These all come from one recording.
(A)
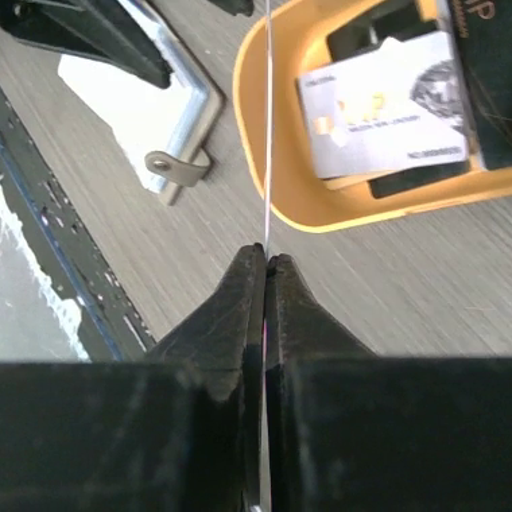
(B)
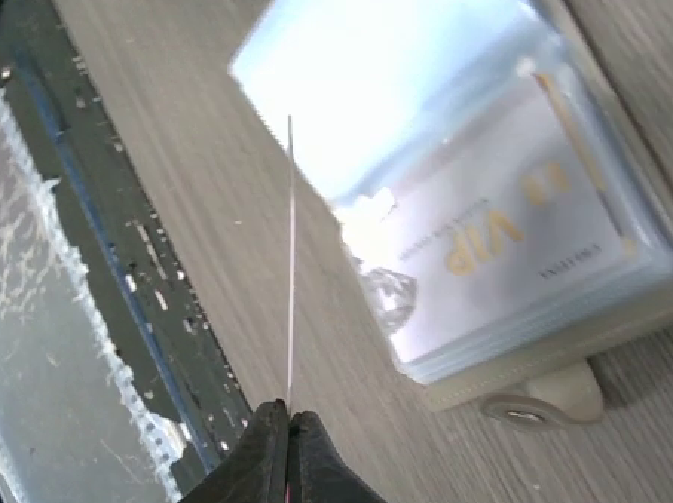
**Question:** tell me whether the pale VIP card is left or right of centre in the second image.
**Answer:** right

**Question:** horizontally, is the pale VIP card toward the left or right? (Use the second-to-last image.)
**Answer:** right

